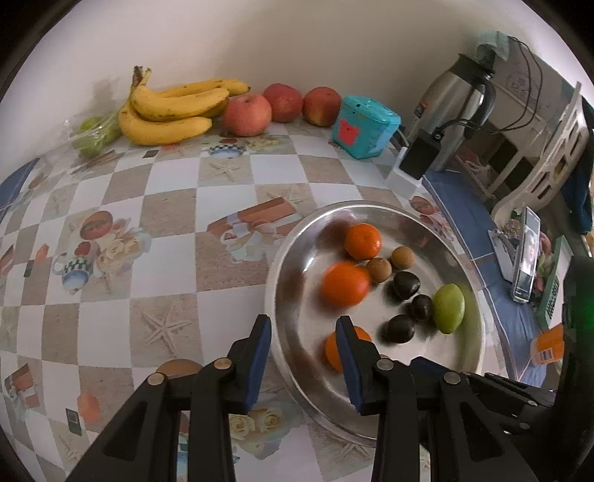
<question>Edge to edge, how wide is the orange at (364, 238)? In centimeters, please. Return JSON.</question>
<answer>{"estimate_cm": 3.7}</answer>
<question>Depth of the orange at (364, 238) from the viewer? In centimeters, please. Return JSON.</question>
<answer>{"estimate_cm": 20.9}</answer>
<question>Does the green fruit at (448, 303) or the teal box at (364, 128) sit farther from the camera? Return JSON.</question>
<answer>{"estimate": "teal box"}</answer>
